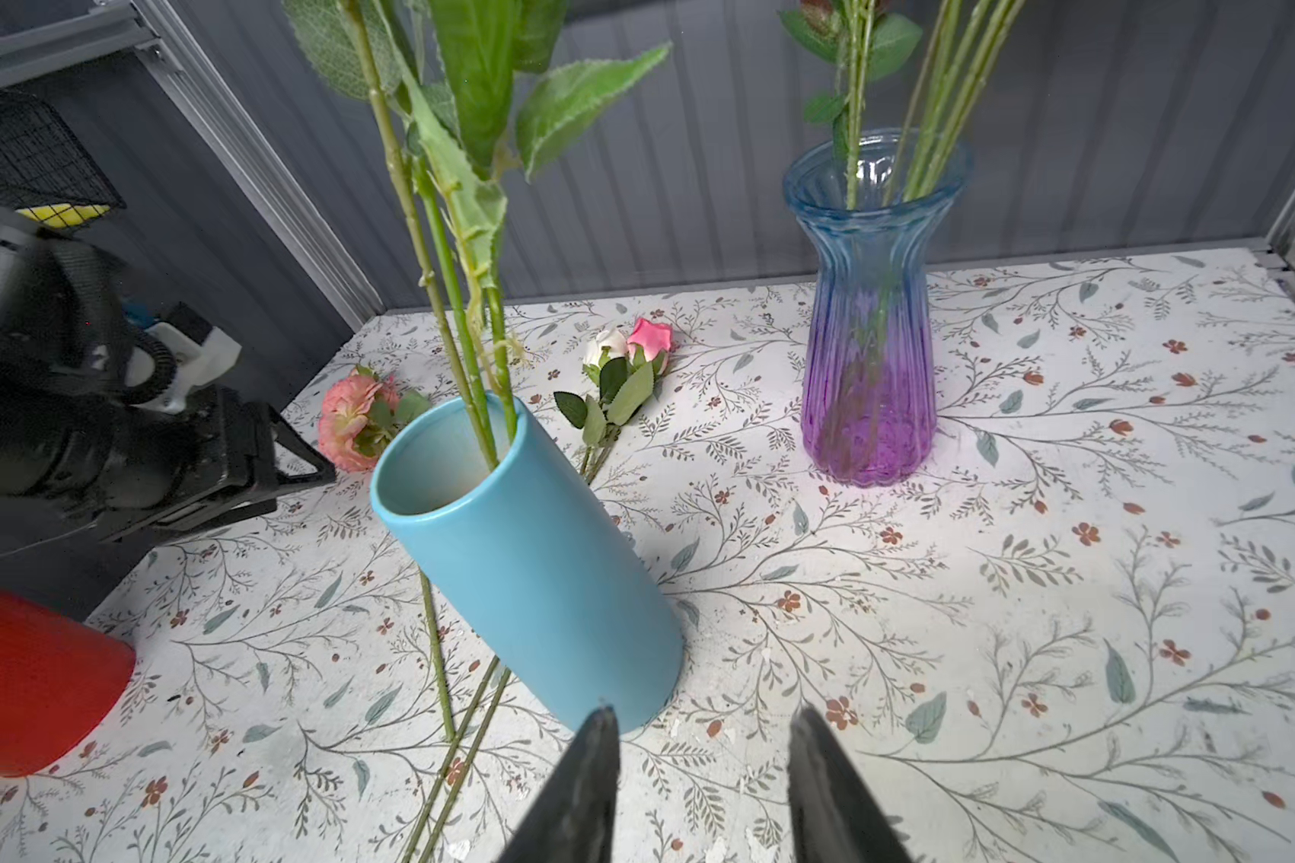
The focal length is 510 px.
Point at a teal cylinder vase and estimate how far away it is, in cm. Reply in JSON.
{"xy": [515, 540], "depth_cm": 21.0}
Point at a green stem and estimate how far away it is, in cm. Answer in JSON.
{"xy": [434, 635], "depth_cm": 41.2}
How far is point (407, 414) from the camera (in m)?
0.60
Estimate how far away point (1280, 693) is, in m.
0.28
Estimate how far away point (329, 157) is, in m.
0.69
